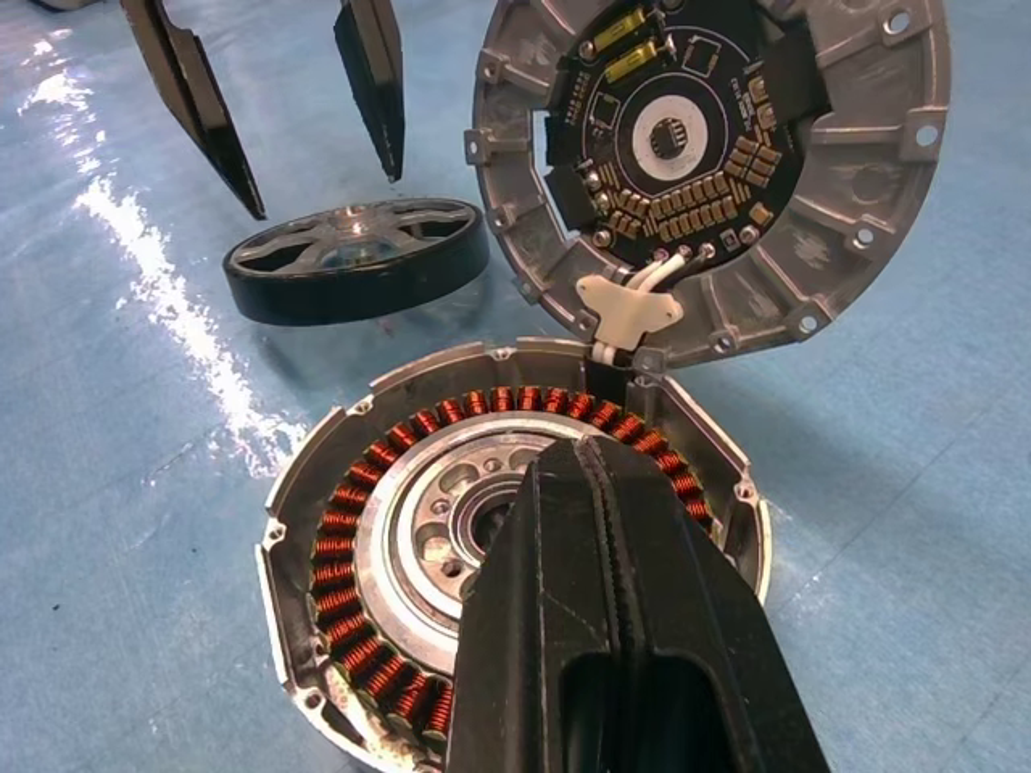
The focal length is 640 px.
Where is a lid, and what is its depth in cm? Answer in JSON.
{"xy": [738, 157], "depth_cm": 12.3}
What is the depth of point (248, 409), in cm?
19.8
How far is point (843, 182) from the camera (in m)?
0.11
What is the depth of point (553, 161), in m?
0.15
